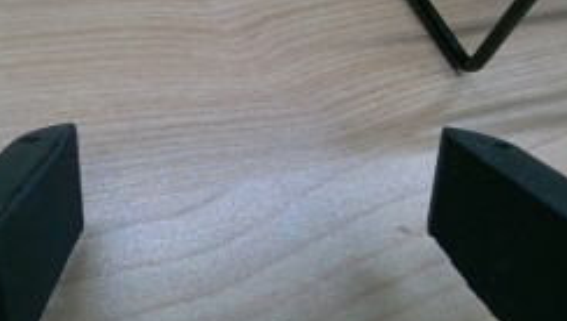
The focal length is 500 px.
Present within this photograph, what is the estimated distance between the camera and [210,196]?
11.7 centimetres

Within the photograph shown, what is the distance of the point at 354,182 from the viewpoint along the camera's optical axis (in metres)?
0.13

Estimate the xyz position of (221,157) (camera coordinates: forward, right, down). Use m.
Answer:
(0.123, -0.015, -0.001)

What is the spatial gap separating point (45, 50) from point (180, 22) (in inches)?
1.53

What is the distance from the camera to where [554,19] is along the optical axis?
0.18 m

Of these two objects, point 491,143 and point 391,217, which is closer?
point 491,143

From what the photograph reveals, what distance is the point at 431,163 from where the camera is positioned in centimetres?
13.6

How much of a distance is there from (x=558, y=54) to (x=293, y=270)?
114 millimetres

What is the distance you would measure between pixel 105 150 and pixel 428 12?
0.350ft

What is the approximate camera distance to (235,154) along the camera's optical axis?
0.407ft

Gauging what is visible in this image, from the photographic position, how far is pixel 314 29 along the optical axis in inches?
5.96

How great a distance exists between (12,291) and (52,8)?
98 millimetres

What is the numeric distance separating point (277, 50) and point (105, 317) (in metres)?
0.09

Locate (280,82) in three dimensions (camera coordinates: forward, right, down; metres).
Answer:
(0.138, -0.001, -0.021)

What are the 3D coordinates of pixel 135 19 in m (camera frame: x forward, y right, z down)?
(0.138, -0.042, -0.040)

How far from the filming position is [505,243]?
8.4 centimetres

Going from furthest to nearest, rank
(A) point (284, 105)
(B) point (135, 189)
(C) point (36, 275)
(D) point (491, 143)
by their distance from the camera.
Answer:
(A) point (284, 105)
(B) point (135, 189)
(D) point (491, 143)
(C) point (36, 275)

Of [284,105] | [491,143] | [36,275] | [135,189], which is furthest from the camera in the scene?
[284,105]

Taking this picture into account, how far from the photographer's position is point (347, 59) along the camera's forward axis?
14.8 centimetres

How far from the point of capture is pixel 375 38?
155 mm

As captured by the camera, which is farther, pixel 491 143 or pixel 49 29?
pixel 49 29

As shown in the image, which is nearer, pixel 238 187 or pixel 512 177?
pixel 512 177

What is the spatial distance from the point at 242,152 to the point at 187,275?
0.03 m
